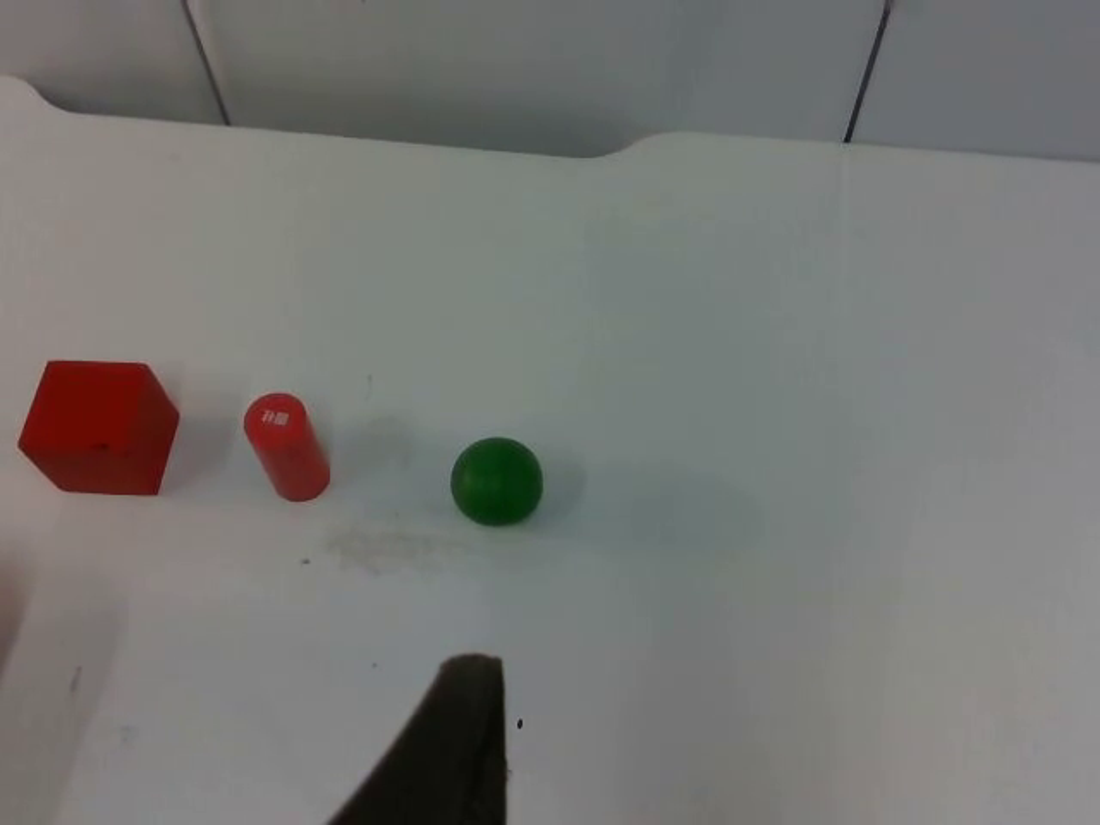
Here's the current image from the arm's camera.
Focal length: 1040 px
Input: Which side should I shove the red block at x=100, y=420 from, left or right, so it slides out of the frame across the more distant side edge?
Output: left
Input: Rotate the picture 270 degrees clockwise. Does the red block at x=100, y=420 end up above or below the green ball?
Output: below
Input: Would a block dropped immediately to the image-left of the red cylinder at x=277, y=420 crowd the space between the red cylinder at x=277, y=420 and the green ball?
Output: no
